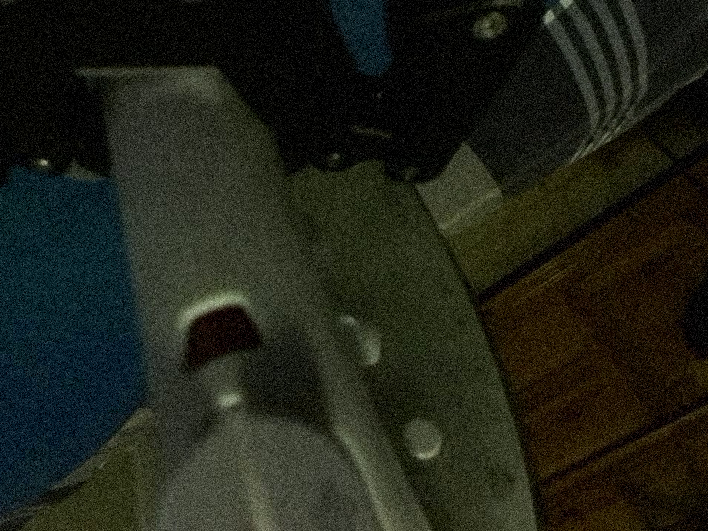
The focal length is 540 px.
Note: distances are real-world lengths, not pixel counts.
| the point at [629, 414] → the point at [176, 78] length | 147 cm |
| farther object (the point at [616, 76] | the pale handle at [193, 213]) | the point at [616, 76] |
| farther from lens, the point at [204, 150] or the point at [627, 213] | the point at [627, 213] |
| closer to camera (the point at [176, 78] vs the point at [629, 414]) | the point at [176, 78] |
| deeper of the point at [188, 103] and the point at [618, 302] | the point at [618, 302] |
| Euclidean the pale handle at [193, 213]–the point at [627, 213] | 165 cm |
